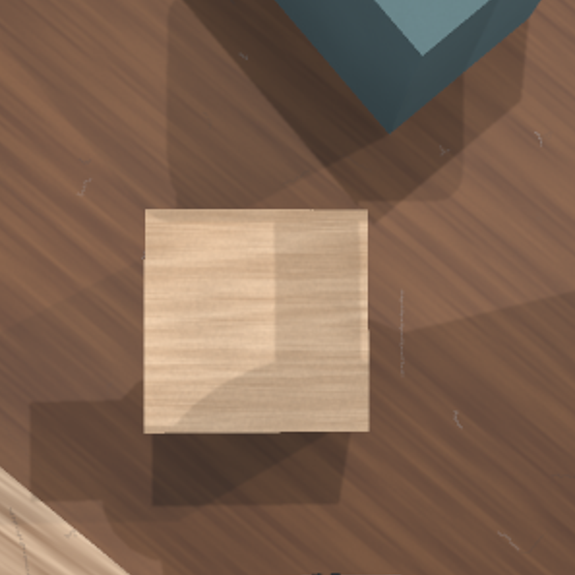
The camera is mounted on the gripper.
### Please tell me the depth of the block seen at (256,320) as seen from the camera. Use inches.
Approximately 6.3 in.

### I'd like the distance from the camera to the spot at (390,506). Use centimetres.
Approximately 19.7 cm.

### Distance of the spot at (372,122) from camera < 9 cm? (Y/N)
N.

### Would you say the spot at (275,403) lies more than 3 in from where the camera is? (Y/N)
Y.

